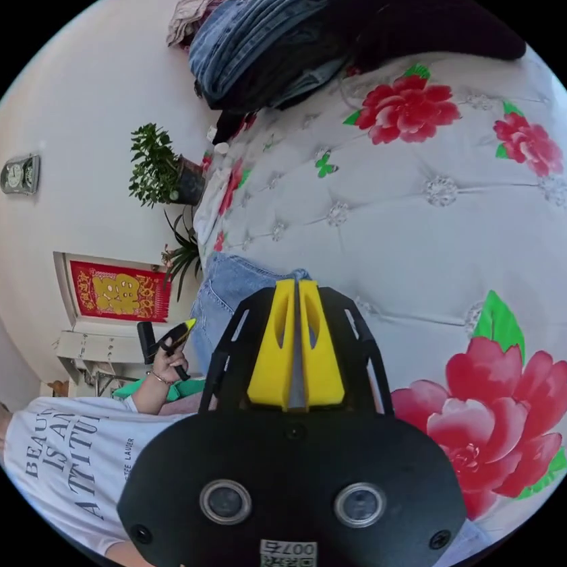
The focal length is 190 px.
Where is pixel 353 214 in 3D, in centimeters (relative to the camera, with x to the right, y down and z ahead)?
(7.8, -7.8, 19.4)

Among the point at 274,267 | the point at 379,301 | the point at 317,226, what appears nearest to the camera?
the point at 379,301

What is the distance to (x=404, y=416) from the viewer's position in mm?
120

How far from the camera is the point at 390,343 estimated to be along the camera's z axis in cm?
14.7

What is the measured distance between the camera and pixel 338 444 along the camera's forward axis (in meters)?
0.039

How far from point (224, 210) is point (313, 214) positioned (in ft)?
1.298

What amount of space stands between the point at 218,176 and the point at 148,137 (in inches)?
16.52

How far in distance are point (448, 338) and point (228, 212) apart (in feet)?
1.806

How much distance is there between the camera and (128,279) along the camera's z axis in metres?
1.387

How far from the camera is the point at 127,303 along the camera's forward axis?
146.0 cm

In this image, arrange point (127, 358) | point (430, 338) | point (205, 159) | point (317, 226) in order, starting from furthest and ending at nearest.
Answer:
1. point (127, 358)
2. point (205, 159)
3. point (317, 226)
4. point (430, 338)

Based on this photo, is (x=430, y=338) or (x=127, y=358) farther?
(x=127, y=358)

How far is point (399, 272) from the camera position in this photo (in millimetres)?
149

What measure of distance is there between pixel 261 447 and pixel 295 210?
285 millimetres

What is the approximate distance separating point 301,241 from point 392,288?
14.2cm

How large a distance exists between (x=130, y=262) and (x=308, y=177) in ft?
5.769

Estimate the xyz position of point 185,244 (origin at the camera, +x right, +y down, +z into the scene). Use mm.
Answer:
(-679, -268, 1184)

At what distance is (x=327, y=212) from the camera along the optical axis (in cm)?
22.4

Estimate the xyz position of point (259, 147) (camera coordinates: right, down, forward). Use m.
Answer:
(-0.067, -0.362, 0.425)

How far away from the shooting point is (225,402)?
57 millimetres

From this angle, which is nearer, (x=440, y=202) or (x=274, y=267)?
(x=440, y=202)

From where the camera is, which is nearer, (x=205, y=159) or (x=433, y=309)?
(x=433, y=309)

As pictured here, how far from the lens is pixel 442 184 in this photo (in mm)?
117
